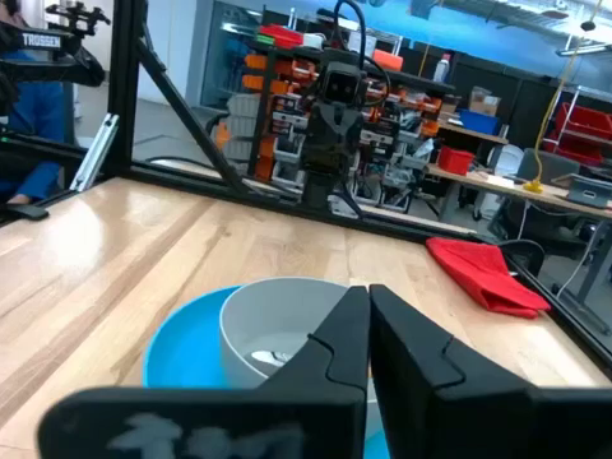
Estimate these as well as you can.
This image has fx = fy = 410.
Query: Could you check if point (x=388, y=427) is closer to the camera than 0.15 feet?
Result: No
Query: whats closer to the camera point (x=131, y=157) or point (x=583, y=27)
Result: point (x=131, y=157)
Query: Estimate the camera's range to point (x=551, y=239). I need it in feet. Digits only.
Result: 9
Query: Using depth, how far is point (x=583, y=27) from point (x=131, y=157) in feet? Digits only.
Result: 17
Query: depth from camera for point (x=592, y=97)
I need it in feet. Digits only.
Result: 14
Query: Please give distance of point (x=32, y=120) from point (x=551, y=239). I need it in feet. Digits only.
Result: 9
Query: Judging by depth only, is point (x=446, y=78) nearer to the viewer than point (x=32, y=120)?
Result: No
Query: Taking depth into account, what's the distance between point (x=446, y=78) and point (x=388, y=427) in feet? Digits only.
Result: 8
